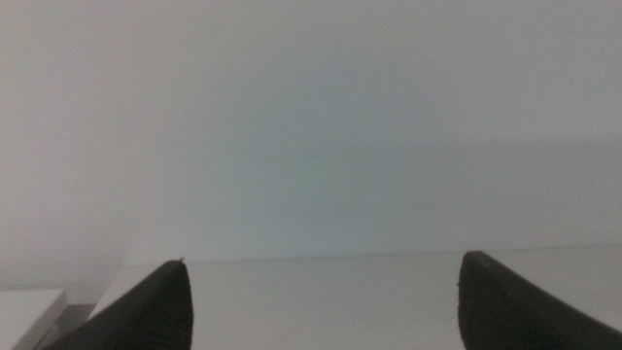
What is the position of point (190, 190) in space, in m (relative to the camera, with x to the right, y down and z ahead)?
(-0.177, 0.018, 0.625)

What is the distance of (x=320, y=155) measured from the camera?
2.038ft

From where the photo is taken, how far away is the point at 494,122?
62.3 centimetres

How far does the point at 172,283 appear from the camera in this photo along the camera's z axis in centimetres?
10.5

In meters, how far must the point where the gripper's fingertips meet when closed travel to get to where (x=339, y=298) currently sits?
0.453

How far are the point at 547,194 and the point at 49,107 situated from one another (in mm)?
714

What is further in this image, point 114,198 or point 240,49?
point 114,198

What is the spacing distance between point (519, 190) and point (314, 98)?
13.25 inches

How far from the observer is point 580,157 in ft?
2.133

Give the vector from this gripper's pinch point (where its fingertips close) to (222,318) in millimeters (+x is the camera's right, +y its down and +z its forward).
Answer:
(-113, 137, 397)

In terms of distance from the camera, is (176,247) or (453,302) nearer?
(453,302)

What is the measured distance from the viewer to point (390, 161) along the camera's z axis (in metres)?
0.630

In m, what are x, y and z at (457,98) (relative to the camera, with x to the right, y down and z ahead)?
(0.195, -0.108, 0.608)

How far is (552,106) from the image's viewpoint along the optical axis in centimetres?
62.2

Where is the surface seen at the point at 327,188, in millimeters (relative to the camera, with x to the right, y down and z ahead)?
(16, 16, 636)

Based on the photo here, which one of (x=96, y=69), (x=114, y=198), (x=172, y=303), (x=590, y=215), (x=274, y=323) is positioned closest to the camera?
(x=172, y=303)

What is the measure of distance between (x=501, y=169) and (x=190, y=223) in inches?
18.08

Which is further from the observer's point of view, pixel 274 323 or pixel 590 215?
pixel 590 215

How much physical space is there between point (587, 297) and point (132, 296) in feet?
1.983

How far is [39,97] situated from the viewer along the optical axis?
576mm

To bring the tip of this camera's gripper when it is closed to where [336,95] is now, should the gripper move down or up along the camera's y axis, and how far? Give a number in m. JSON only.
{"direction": "up", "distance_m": 0.140}

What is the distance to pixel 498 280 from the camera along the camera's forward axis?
97mm

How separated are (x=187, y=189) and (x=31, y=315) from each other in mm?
238

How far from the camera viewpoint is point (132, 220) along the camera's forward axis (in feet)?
2.077

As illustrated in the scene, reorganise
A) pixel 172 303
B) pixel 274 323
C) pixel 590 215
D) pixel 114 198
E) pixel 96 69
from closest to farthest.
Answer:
1. pixel 172 303
2. pixel 274 323
3. pixel 96 69
4. pixel 114 198
5. pixel 590 215

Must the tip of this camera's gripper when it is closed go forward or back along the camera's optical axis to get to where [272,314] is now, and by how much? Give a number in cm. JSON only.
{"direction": "forward", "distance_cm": 40.5}

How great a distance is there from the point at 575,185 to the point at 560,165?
0.143 ft
